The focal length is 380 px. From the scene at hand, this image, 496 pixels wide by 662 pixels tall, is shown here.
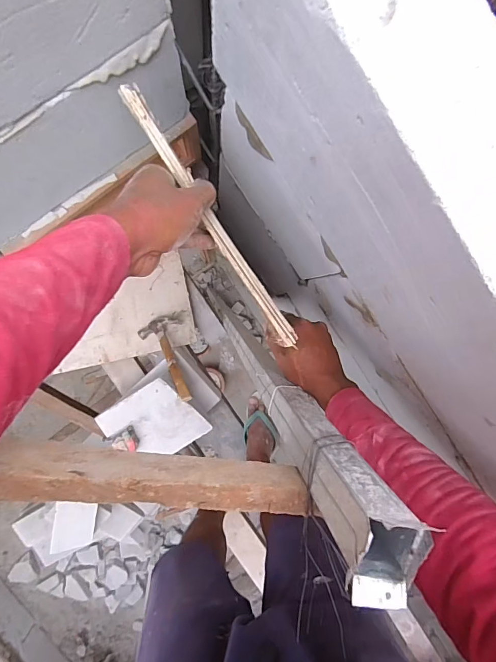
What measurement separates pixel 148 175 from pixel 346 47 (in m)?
0.186

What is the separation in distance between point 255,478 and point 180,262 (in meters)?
0.933

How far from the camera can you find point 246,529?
123.6 centimetres

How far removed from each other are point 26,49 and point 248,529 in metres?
1.282

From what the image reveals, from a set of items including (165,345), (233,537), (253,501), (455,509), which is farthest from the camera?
(233,537)

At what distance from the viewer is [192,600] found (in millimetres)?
614

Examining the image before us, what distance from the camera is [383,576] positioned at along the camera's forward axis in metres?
0.225

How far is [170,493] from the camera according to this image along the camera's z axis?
26.6 cm

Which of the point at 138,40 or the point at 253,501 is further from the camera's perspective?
the point at 138,40

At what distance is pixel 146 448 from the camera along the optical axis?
1.056 metres

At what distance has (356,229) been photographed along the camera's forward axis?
12.23 inches

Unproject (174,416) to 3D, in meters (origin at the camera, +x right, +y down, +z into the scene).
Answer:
(-0.202, 0.235, 1.054)

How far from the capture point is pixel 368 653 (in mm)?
489

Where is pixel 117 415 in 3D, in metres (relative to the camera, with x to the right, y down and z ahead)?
(-0.358, 0.233, 1.055)

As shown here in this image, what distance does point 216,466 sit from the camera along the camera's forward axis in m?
0.310

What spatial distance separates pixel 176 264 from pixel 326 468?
37.69 inches

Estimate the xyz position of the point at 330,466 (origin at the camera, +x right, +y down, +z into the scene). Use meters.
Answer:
(0.059, 0.098, 0.280)

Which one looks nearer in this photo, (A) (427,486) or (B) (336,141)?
(B) (336,141)

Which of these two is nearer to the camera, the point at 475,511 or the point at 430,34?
the point at 430,34

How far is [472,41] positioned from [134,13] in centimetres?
29.4

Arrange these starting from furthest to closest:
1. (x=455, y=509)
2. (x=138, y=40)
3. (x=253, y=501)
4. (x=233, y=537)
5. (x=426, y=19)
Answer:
(x=233, y=537) → (x=138, y=40) → (x=455, y=509) → (x=253, y=501) → (x=426, y=19)

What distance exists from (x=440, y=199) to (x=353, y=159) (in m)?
0.072

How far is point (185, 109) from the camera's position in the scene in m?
0.561
